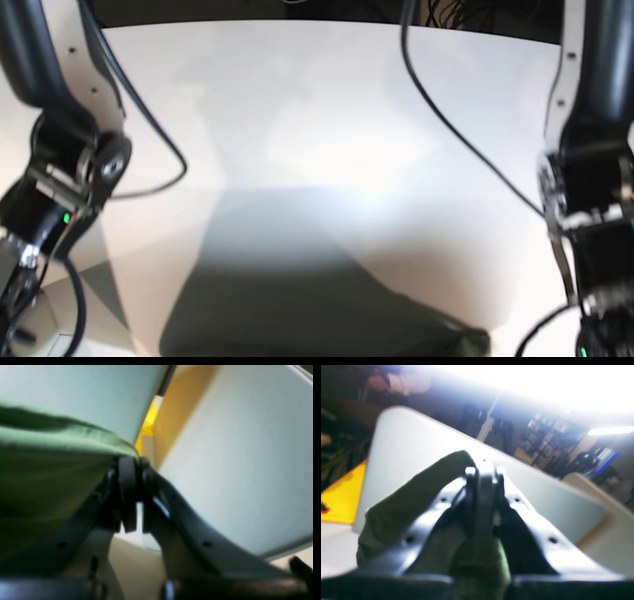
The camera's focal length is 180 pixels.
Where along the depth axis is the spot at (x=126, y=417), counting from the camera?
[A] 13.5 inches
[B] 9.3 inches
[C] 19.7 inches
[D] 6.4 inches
C
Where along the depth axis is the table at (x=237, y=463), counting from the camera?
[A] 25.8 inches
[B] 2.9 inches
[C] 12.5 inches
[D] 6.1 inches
C
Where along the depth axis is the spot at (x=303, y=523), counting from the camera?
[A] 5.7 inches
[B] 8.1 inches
B
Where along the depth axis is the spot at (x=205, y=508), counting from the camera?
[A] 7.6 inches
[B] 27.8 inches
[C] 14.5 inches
C
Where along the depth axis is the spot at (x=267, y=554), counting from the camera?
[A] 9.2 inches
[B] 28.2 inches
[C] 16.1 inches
A
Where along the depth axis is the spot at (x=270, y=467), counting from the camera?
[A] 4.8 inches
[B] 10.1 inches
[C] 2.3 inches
B
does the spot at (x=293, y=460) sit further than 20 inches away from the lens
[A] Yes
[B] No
B
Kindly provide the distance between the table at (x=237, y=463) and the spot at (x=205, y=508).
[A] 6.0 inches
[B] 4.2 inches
B
